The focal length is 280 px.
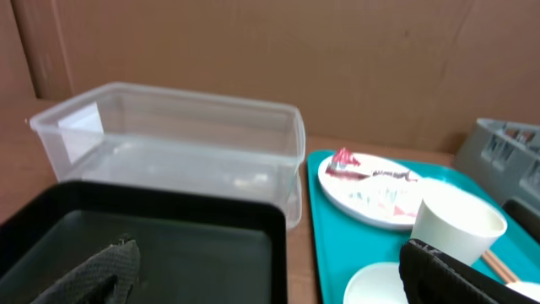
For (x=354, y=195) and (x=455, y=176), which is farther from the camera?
(x=455, y=176)

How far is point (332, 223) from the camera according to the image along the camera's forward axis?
374 mm

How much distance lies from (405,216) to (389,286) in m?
0.147

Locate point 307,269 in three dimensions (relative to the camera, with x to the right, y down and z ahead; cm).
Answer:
(4.1, 12.9, 30.3)

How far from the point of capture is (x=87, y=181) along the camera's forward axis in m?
0.318

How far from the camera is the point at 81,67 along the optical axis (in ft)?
1.980

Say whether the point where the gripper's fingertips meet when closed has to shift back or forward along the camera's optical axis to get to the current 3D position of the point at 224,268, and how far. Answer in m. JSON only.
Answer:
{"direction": "forward", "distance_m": 0.192}

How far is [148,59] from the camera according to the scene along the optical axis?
1.906 ft

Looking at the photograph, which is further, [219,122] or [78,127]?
[219,122]

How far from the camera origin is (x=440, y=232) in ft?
0.900

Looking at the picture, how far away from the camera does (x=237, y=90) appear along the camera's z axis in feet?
1.965

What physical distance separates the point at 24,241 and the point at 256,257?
0.237m

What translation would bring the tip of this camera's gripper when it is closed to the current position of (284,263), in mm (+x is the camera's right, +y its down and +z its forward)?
(15, 74, 173)

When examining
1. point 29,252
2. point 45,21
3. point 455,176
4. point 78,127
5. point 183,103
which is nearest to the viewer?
point 29,252

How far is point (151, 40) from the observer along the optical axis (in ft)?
1.847

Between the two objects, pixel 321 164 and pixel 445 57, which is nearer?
pixel 321 164

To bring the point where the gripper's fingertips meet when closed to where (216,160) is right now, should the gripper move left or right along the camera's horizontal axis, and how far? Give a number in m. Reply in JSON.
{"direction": "left", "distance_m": 0.061}

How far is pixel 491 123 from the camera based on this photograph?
548 millimetres

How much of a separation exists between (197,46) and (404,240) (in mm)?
511

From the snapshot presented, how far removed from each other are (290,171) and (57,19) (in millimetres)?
602

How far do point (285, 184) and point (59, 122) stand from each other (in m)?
0.293

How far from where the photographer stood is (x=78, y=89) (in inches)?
24.71

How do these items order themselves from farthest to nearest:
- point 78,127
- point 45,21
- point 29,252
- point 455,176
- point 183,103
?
point 45,21, point 455,176, point 183,103, point 78,127, point 29,252

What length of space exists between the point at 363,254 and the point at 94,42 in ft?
2.131

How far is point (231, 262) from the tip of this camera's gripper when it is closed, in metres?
0.221

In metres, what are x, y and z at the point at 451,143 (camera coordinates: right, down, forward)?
(0.420, -0.023, 0.631)

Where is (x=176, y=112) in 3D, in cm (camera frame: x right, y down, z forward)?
(-15.9, -6.8, 46.3)
